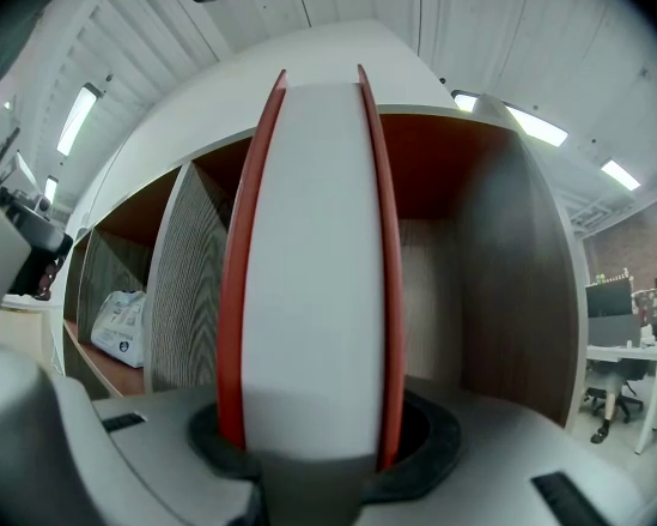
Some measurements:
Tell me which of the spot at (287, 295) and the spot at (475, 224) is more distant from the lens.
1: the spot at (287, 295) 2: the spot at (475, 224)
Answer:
2
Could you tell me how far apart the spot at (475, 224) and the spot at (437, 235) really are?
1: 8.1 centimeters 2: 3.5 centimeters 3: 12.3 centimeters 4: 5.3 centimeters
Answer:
4
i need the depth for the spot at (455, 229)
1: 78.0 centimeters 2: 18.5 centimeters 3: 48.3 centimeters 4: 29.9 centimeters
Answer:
2
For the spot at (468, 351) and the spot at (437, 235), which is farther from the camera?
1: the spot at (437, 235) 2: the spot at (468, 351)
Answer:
1
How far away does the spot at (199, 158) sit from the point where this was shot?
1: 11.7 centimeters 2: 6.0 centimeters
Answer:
1
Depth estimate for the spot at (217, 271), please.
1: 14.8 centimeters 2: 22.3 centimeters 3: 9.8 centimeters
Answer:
1
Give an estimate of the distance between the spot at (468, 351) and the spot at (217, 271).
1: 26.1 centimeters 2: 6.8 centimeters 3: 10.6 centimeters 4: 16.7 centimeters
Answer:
1
